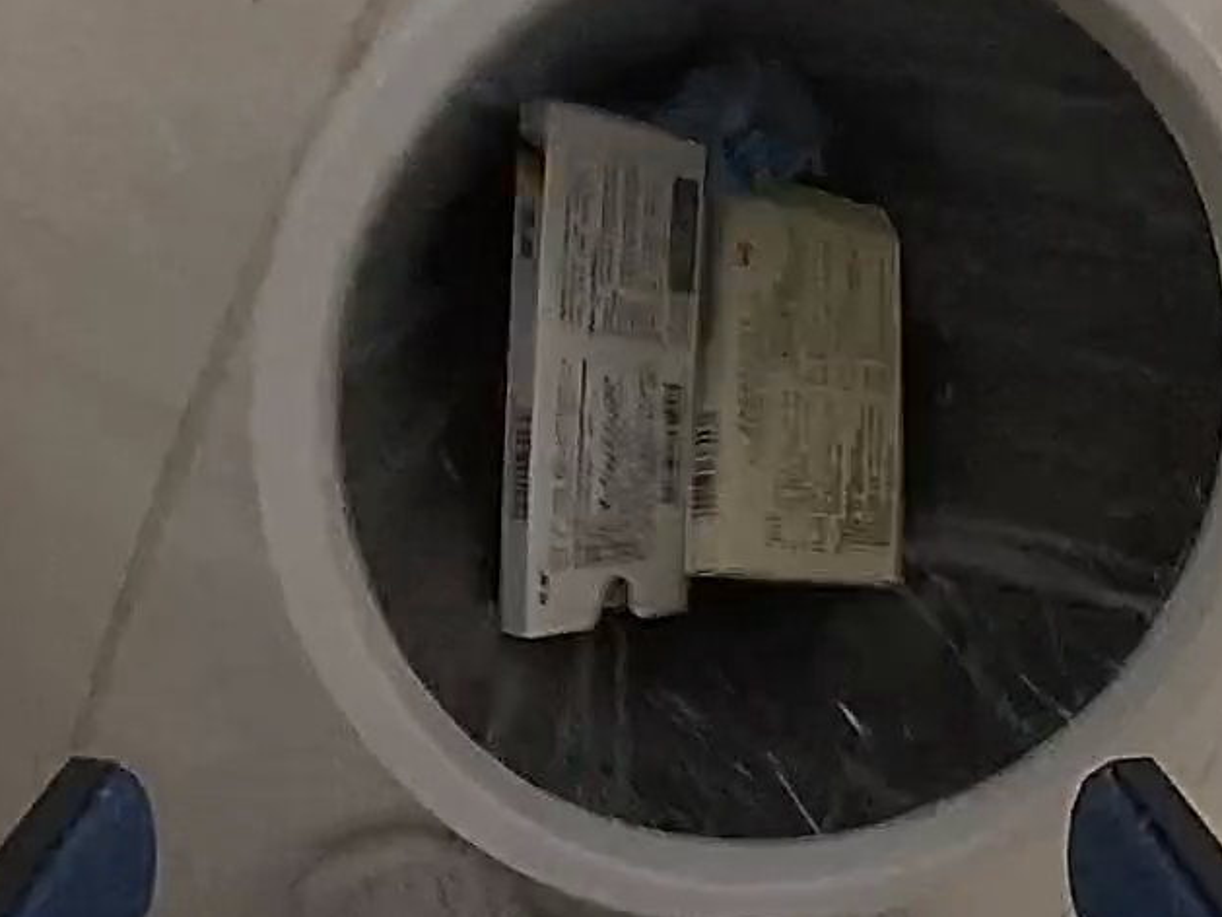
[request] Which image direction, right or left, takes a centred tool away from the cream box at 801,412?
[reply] left
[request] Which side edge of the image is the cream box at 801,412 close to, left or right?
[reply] right
